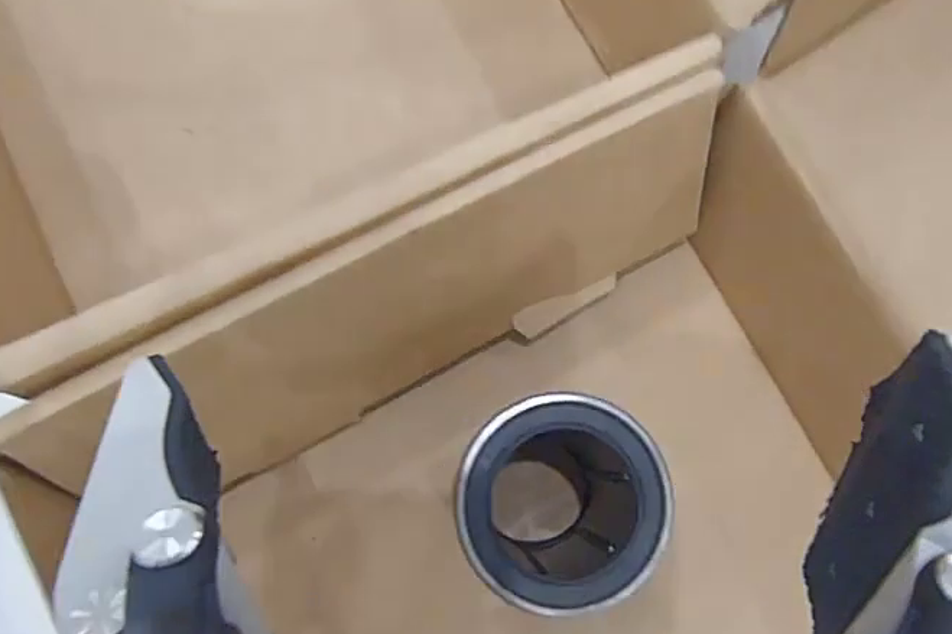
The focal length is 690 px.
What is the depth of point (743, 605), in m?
0.221
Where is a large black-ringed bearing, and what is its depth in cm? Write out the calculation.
Pixel: (608, 550)
Endpoints: (564, 393), (564, 614)
Size in pixels = 614 − 393 = 221 px
Physical size ≈ 4.9 cm
Distance from the camera = focal length × physical size ÷ size in pixels = 690 × 4.9 ÷ 221 = 15.3 cm
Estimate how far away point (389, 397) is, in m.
0.224
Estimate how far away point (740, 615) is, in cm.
22.1
